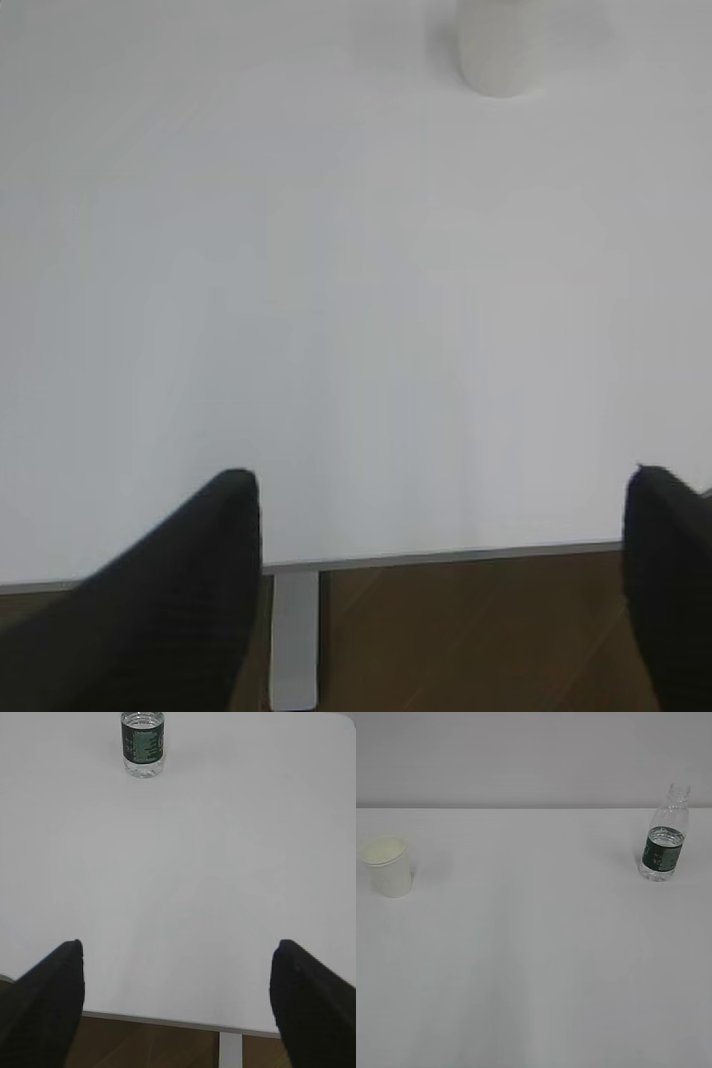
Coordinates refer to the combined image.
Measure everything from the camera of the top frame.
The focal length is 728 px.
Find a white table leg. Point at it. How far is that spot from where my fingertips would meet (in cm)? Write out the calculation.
Where the fingertips would meet: pixel (442, 523), depth ≈ 12.0 cm
White table leg: pixel (294, 641), depth ≈ 102.5 cm
Forward = object depth - fingertip depth = 102.5 - 12.0 = 90.5 cm
Right of the fingertips ≈ -19.0 cm
Down from the fingertips ≈ 40.1 cm
Straight-line distance = √(forward² + right² + down²) = √(90.5² + (-19.0)² + 40.1²) = 100.8 cm
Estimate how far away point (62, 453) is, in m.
0.37
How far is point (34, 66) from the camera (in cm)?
52.6
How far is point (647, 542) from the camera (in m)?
0.11
